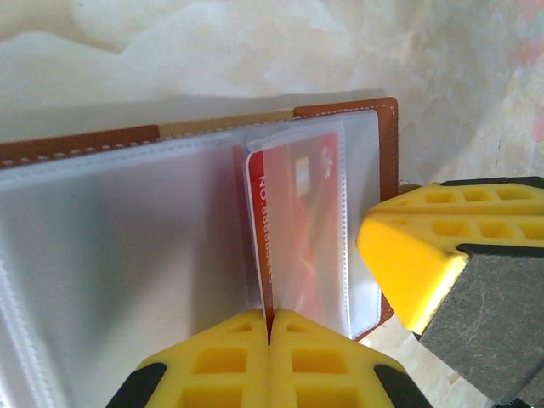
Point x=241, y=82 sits 0.100 m from the camera.
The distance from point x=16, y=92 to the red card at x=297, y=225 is 0.079 m.
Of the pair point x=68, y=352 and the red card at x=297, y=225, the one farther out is the red card at x=297, y=225.
